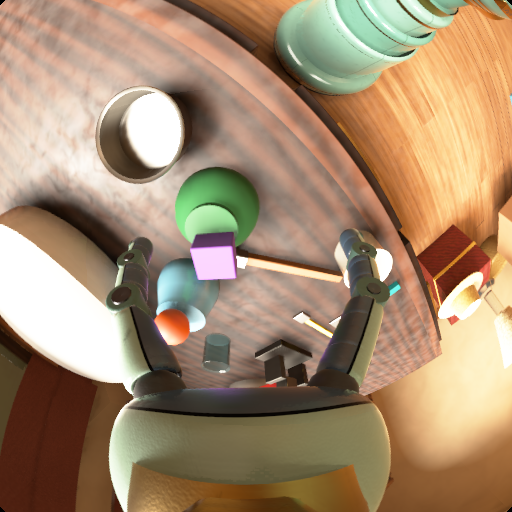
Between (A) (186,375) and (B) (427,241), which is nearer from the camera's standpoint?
(A) (186,375)

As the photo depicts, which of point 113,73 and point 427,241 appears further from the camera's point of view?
point 427,241

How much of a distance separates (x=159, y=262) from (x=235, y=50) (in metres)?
0.328

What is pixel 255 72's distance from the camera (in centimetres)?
18.2

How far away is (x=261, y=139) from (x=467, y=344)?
2.759 m

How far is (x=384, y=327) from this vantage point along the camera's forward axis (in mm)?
501

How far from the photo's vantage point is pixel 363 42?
0.308 metres

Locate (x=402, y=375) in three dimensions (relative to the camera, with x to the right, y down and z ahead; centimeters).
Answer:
(80.3, 65.5, 86.6)

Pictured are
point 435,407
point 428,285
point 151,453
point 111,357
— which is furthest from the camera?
point 435,407

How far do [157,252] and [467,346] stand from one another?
9.219 ft

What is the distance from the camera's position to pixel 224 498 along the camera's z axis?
0.012 m

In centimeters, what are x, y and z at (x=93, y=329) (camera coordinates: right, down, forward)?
(-24.8, 11.2, 25.1)

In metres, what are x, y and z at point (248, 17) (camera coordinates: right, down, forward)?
(-0.033, -1.045, 0.526)

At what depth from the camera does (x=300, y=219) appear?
0.987 ft

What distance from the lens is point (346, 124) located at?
85.3cm

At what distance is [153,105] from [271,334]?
0.483 m

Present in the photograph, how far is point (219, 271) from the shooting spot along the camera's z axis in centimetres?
23.0

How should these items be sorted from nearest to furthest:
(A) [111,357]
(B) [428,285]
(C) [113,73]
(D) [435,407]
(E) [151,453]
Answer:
1. (E) [151,453]
2. (C) [113,73]
3. (A) [111,357]
4. (B) [428,285]
5. (D) [435,407]

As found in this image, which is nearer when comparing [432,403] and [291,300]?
[291,300]

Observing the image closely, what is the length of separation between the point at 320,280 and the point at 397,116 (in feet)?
3.558

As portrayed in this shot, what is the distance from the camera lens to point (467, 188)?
1005mm

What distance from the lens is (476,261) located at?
0.922 meters

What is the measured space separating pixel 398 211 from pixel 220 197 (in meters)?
1.332
